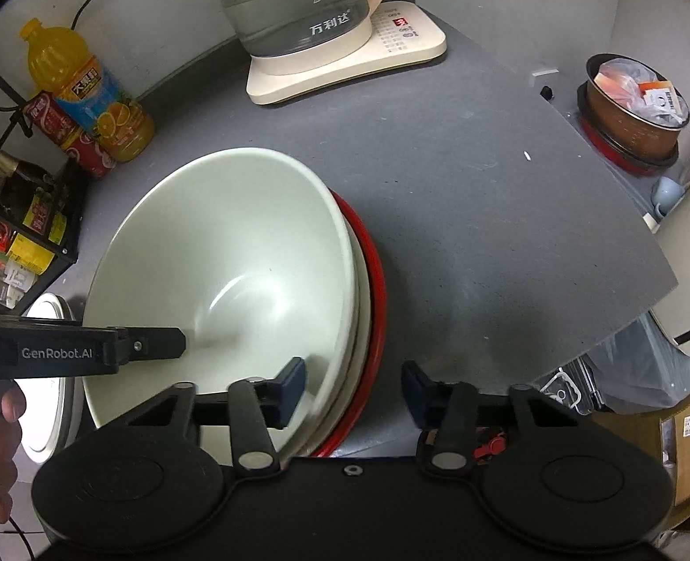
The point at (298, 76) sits 0.287 m from the camera.
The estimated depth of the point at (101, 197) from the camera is 0.375 m.
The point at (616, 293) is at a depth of 0.176 m.
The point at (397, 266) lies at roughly 0.225 m from the camera.
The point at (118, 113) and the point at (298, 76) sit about 0.255 m from each other.
